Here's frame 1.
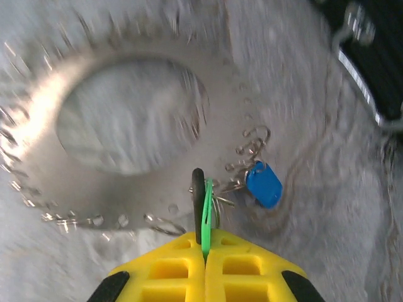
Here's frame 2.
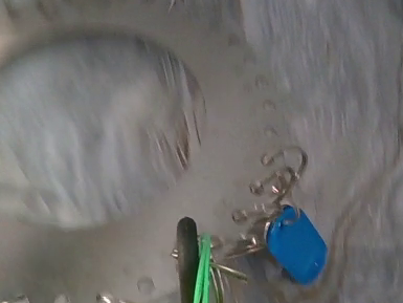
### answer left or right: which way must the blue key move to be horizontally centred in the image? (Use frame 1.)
Left.

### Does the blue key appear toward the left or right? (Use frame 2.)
Right.

